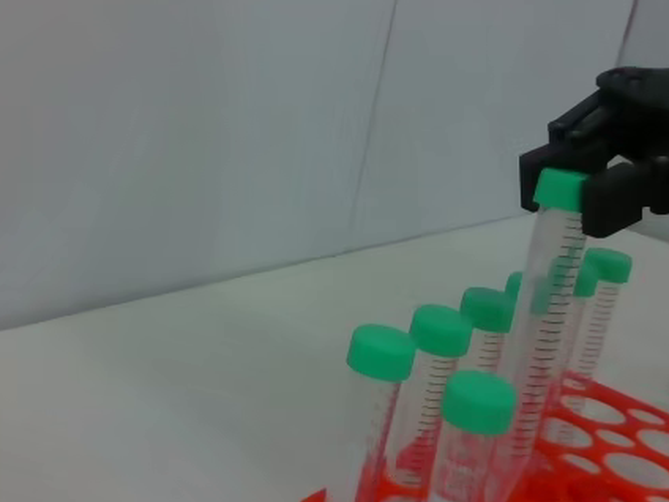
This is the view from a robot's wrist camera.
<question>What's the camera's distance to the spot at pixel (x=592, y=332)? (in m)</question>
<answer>0.446 m</answer>
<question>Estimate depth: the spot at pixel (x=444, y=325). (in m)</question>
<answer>0.327 m</answer>
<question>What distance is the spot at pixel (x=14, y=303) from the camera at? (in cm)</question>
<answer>52.1 cm</answer>
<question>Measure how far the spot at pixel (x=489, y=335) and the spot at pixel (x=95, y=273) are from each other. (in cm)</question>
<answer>28.1 cm</answer>
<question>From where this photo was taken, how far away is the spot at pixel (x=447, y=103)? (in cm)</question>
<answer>77.3 cm</answer>
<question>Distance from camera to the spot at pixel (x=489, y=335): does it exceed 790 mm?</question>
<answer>no</answer>
